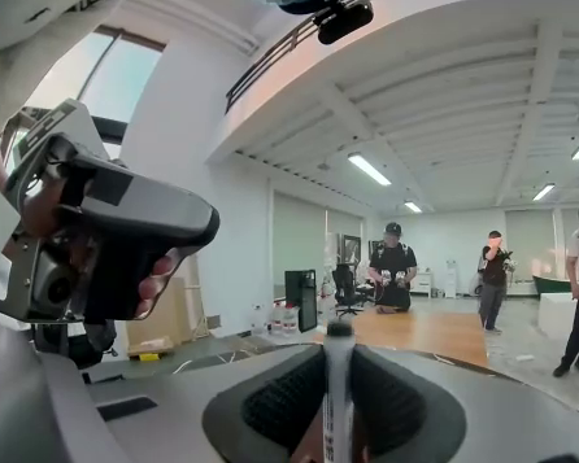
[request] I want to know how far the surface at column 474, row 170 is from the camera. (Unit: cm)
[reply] About 261.2cm
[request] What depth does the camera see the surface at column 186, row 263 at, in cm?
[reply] About 268.6cm
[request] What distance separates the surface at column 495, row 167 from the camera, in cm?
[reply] About 234.5cm
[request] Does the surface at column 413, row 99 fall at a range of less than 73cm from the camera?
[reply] Nope
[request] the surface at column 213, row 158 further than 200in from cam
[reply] Nope
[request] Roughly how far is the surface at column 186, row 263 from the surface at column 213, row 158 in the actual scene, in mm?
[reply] About 1465mm
